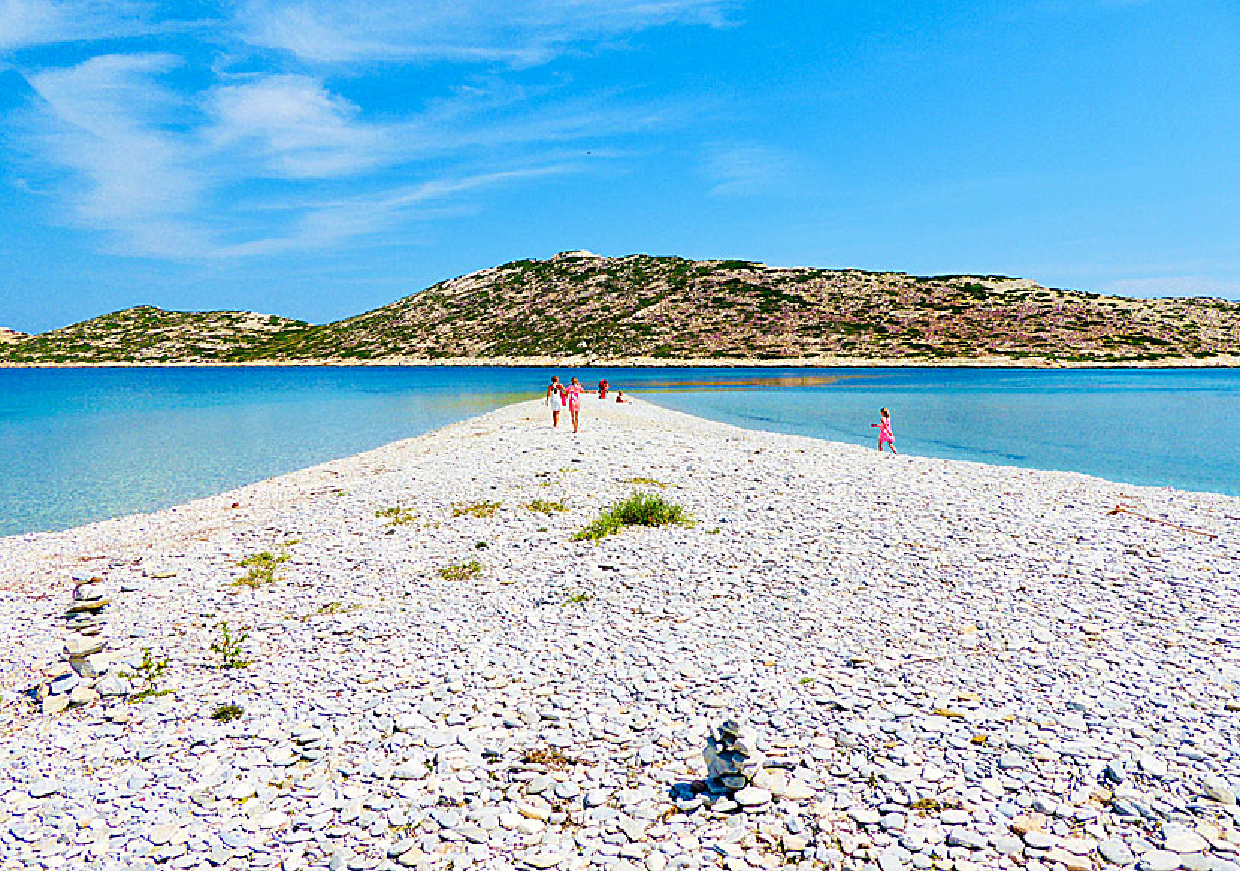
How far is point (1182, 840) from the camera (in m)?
5.961
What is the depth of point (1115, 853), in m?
5.855
